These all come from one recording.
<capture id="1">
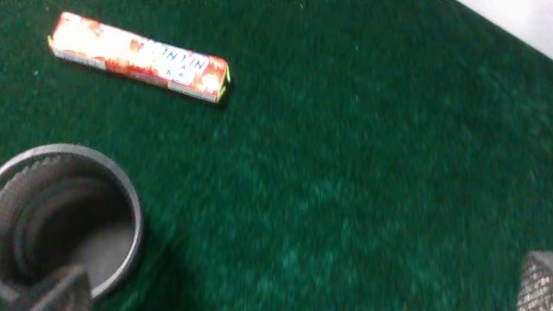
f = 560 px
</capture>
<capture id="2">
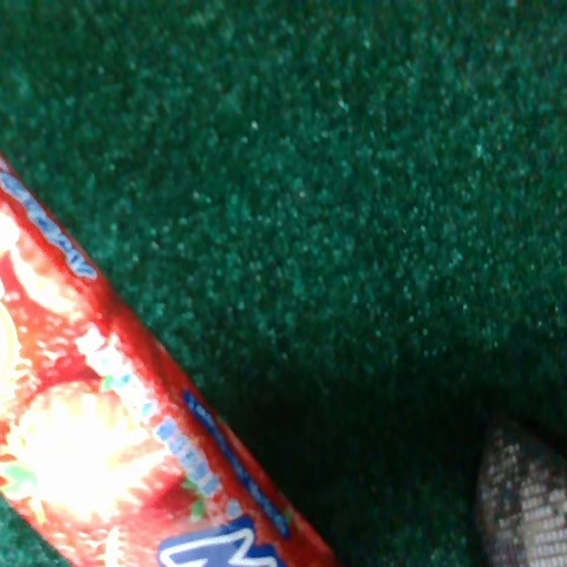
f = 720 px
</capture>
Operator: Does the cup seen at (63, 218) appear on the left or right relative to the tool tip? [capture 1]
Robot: Left.
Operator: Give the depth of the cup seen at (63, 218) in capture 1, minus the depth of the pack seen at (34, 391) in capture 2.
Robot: 0.299 m.
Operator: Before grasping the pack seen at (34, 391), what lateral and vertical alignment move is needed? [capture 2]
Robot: 0.024 m to the left / 0.024 m up.
